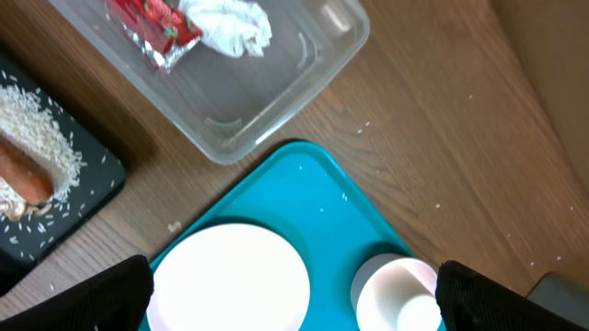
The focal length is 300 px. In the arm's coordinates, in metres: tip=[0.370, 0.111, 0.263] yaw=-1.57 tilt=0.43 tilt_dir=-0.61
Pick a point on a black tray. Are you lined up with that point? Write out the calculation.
Black tray: at (23, 254)
Where the gripper would land: (236, 170)
Offset right in the image ≈ -0.219 m
Offset up in the image ≈ -0.084 m
Image right, in the arm's axes = (cos(yaw), sin(yaw)) = (cos(-1.57), sin(-1.57)) = (0.001, -1.000)
Image up, in the arm's axes = (-sin(yaw), cos(yaw)) = (1.000, 0.001)
Move = offset right * image right + offset up * image up = -0.219 * (0.001, -1.000) + (-0.084) * (1.000, 0.001) = (-0.084, 0.219) m
New position = tip + move = (0.370, 0.111) + (-0.084, 0.219) = (0.286, 0.330) m
Distance to move = sqrt((-0.084)^2 + 0.219^2) = 0.235 m
Lined up (within 0.02 m)? 0.235 >= 0.02, so no
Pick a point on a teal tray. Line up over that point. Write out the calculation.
Teal tray: at (299, 196)
Where the gripper would land: (236, 170)
Offset right in the image ≈ 0.076 m
Offset up in the image ≈ -0.033 m
Image right, in the arm's axes = (cos(yaw), sin(yaw)) = (cos(-1.57), sin(-1.57)) = (0.001, -1.000)
Image up, in the arm's axes = (-sin(yaw), cos(yaw)) = (1.000, 0.001)
Move = offset right * image right + offset up * image up = 0.076 * (0.001, -1.000) + (-0.033) * (1.000, 0.001) = (-0.033, -0.076) m
New position = tip + move = (0.370, 0.111) + (-0.033, -0.076) = (0.337, 0.035) m
Distance to move = sqrt((-0.033)^2 + (-0.076)^2) = 0.083 m
Lined up before moving (within 0.02 m)? 0.083 >= 0.02, so no
